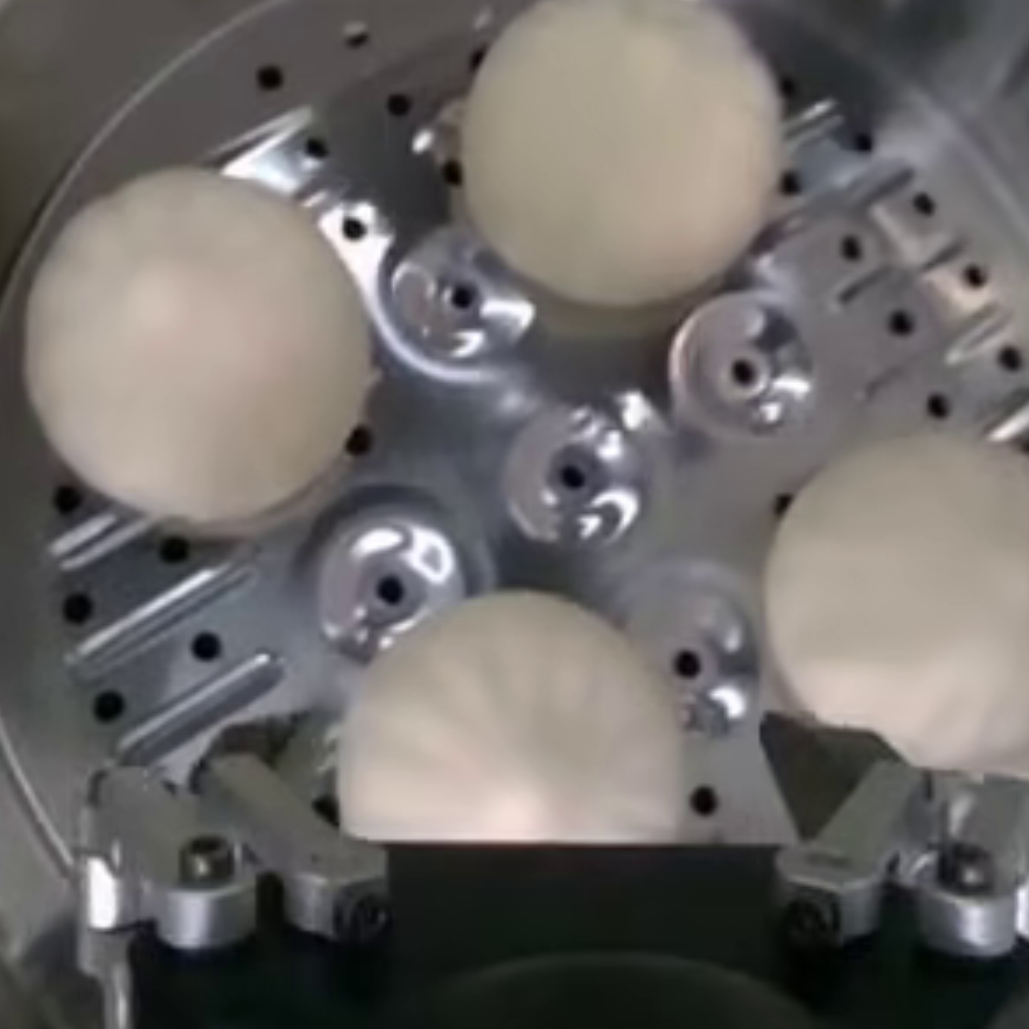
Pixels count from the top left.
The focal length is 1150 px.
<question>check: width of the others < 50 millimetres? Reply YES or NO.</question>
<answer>NO</answer>
